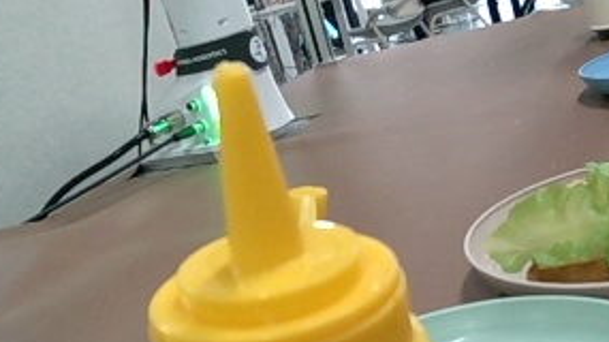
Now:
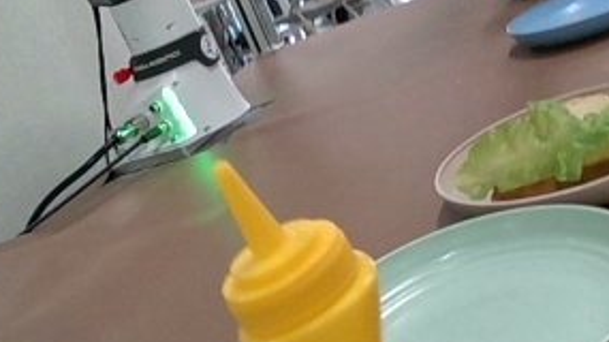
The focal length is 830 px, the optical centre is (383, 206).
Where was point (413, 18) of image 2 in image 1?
[483, 46]
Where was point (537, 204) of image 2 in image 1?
[580, 293]
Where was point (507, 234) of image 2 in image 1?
[536, 325]
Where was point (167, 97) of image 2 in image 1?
[206, 96]
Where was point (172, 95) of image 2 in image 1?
[211, 94]
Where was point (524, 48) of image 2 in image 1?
[596, 94]
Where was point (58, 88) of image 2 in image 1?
[104, 72]
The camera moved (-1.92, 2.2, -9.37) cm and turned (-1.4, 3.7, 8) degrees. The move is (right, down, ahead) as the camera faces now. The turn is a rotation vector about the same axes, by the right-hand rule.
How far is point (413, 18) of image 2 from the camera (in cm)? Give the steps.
Match in image 1: (483, 46)
Lens distortion: small
Corrected for the turn = (483, 46) rotated by (1.4, -3.7, -8) degrees = (405, 17)
Disparity in x = 405 - 413 = -8 px, too small to triangulate
Depth ≈ 152.0 cm
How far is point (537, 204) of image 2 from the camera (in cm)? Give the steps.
Match in image 1: (580, 293)
Lens distortion: small
Corrected for the turn = (580, 293) rotated by (1.4, -3.7, -8) degrees = (533, 247)
Disparity in y = 247 - 204 = 43 px
Pixels from centre = 247 - 206 = 41 px
Depth = (focal length * move down - pixels from centre * move ahead) / disparity = (830 * 2.2 - 41 * (-9.37)) / 43 = (1826 - (-384.17)) / 43 = 2210.17 / 43 = 51.4 cm
